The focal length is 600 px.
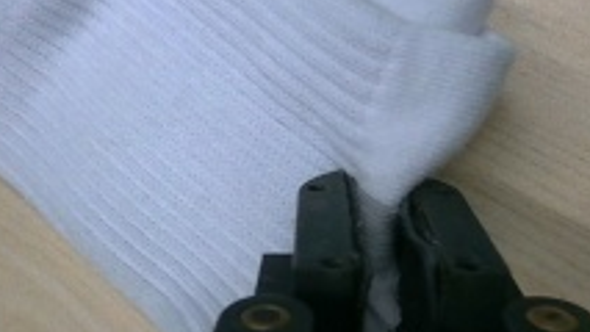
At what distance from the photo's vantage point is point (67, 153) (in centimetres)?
12.2

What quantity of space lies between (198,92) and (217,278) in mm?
34

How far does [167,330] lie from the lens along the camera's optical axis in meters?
0.105

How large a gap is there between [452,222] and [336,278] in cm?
2.0

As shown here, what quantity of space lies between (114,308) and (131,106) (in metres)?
0.046

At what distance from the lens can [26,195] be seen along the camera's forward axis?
133mm

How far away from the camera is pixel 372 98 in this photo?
0.309 ft

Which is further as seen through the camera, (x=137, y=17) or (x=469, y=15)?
(x=137, y=17)

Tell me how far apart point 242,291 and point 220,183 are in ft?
0.063

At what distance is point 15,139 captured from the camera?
128 mm

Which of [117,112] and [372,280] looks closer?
[372,280]

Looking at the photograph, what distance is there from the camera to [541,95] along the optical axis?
0.109m

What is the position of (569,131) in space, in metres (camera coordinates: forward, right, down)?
(0.107, 0.050, -0.006)

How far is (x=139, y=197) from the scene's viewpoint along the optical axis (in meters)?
0.113

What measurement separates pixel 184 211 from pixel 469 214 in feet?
0.166

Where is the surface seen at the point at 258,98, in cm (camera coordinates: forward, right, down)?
(10.5, -0.6, -1.2)

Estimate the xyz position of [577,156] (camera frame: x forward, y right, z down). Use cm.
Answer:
(10.6, 5.1, -0.2)

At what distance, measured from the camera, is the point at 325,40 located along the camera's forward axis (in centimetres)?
9.9

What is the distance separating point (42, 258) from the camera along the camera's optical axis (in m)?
0.142

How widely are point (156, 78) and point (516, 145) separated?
0.068m

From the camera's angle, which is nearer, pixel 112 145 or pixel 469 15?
pixel 469 15
